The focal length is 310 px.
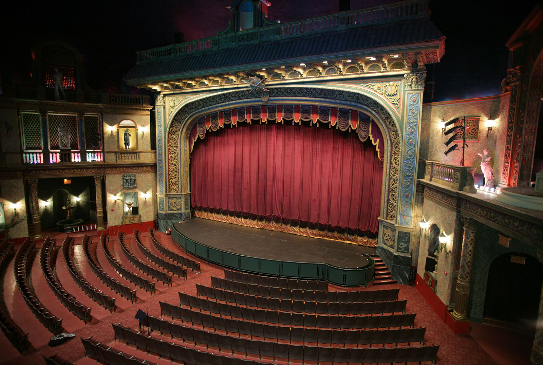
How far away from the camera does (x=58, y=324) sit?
7.84m

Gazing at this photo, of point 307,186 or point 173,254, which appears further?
point 307,186

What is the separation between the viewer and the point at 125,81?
15.9 meters

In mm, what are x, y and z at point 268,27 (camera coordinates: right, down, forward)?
(-136, -6552, 13141)

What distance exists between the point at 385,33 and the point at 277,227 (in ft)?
32.4

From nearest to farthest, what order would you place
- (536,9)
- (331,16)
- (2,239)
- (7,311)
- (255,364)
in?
(255,364) < (536,9) < (7,311) < (331,16) < (2,239)

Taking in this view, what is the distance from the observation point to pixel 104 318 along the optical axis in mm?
8945

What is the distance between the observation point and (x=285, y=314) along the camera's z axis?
27.6ft

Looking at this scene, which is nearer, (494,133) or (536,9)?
(536,9)

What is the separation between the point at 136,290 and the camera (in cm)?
992

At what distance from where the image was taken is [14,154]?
14898mm

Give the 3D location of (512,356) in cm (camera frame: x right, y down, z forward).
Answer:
(596, 430, 769)

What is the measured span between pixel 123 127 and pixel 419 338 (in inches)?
674

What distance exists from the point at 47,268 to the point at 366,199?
41.6ft

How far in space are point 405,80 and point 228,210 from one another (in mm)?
10751

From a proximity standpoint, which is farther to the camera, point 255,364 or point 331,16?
point 331,16

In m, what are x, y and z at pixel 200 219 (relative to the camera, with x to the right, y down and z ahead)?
(-4.03, 2.13, 17.73)

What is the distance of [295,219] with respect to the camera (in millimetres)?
15477

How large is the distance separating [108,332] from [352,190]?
1046 centimetres

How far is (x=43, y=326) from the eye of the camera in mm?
8500

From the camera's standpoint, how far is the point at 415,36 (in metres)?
9.84

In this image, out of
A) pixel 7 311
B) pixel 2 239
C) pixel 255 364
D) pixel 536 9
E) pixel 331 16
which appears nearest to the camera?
pixel 255 364

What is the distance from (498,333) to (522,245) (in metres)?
2.59
